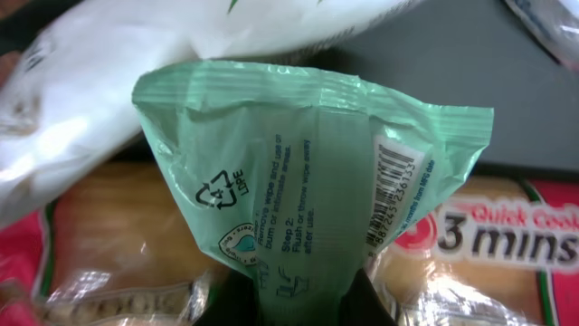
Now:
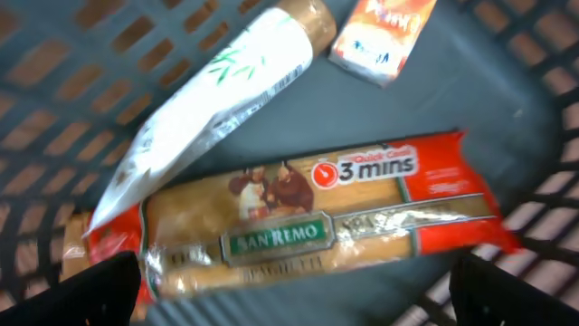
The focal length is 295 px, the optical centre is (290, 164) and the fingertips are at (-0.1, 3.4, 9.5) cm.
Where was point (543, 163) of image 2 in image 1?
out of view
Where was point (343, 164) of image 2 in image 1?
[449, 216]
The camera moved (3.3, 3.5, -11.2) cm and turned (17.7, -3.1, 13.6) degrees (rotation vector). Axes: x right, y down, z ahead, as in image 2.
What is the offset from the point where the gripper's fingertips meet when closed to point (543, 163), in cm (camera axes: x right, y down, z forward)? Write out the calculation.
In image 1: out of view, so can't triangulate
Depth ≈ 22.2 cm
Right of the camera ≈ 19.3 cm
Down from the camera ≈ -0.1 cm
From the fingertips = (right, down, depth) − fingertips = (19.3, -0.1, 22.2) − (-0.1, 3.4, 9.5) = (19.4, -3.5, 12.7) cm
Is that point where the fingertips would close? no
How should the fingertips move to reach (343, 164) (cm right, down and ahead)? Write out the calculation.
In image 1: (449, 216)
Lens distortion: small
Corrected for the turn = (449, 216) rotated by (-17.7, 3.1, -13.6) degrees = (506, 273)
Parallax in x = 506 − 343 = 163 px
Pixels from centre = 506 − 290 = 216 px
Depth = (focal length × move right − pixels from centre × move ahead) / parallax = (295 × 3.3 − 216 × (-11.2)) / 163 = (973.5 − (-2419.2)) / 163 = 3392.7 / 163 = 20.8 cm
Right of the camera = (x − centre x) × depth / focal length = (343 − 290) × 20.8 / 295 = 3.7 cm
Down from the camera = (y − centre y) × depth / focal length = (164 − 164) × 20.8 / 295 = 0.0 cm
From the fingertips = (right, down, depth) − fingertips = (3.7, 0.0, 20.8) − (-0.1, 3.4, 9.5) = (3.8, -3.4, 11.3) cm
Is that point where the fingertips would close? no
